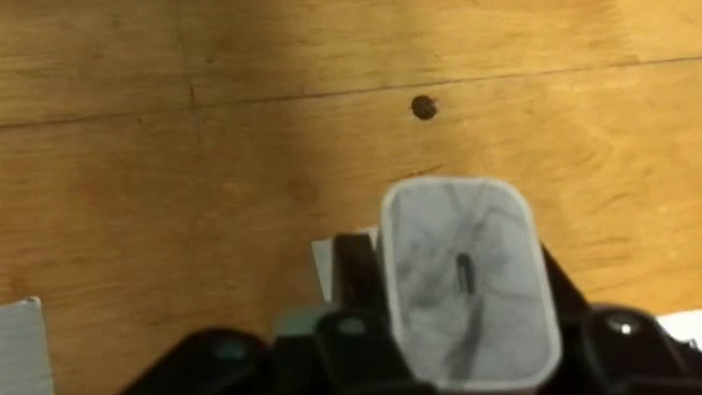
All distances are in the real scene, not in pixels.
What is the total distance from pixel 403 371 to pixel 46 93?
0.639ft

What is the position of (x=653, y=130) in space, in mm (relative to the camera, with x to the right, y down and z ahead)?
(112, -24, 302)

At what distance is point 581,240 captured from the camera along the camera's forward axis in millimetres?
278

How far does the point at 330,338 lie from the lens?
12.0 cm

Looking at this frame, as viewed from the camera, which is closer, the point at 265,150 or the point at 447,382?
the point at 447,382

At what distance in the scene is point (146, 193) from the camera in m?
0.254

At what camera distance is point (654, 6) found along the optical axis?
0.326 m

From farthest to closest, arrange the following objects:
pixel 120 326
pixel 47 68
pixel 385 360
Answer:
pixel 47 68, pixel 120 326, pixel 385 360

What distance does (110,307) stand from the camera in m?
0.236

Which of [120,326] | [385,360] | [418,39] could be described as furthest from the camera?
[418,39]

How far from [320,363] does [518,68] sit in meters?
0.209

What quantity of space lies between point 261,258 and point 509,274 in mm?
126

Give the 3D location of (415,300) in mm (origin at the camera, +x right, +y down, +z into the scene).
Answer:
(11, 18, 138)

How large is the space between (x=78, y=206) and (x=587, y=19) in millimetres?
204

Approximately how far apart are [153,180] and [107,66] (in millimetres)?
45

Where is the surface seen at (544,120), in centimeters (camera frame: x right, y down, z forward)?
(7.0, -2.8, 29.5)

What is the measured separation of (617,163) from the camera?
0.962 ft

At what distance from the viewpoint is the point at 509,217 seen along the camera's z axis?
0.148m

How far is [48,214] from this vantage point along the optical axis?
24.4cm

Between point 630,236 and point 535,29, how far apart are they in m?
0.087

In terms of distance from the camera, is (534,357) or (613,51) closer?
(534,357)

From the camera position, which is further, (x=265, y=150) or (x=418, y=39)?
(x=418, y=39)

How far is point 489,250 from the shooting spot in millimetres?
144
